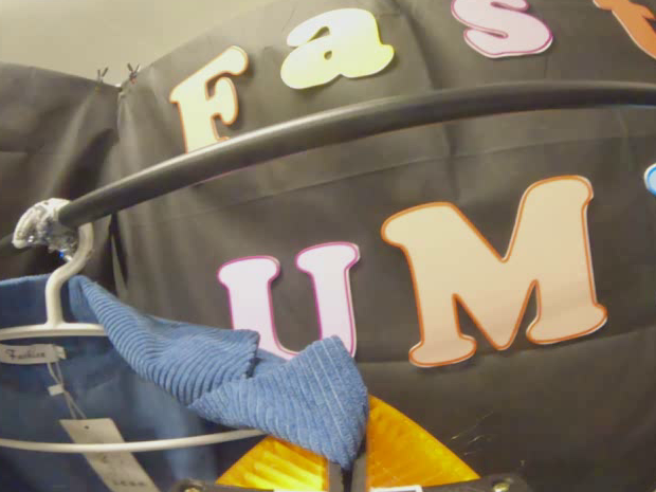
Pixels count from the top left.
> Depth reading at the surface at column 365, row 238? [cm] Tell me briefly.
Somewhere near 56.5 centimeters.
> Depth reading at the surface at column 422, row 194? [cm] Tell me briefly.
Somewhere near 52.2 centimeters.
> Depth reading at the surface at column 523, row 241? [cm] Tell me briefly.
Somewhere near 45.4 centimeters.
> Depth reading at the surface at column 412, row 312? [cm] Tell me briefly.
Somewhere near 53.0 centimeters.
> Depth reading at the surface at column 478, row 132? [cm] Tell me briefly.
Somewhere near 48.6 centimeters.
> Depth reading at the surface at column 284, row 185? [cm] Tell me briefly.
Somewhere near 63.1 centimeters.
> Can you tell how far the surface at column 180, row 383 is from the camera? [cm] Tell me briefly.
Around 11.2 centimeters.
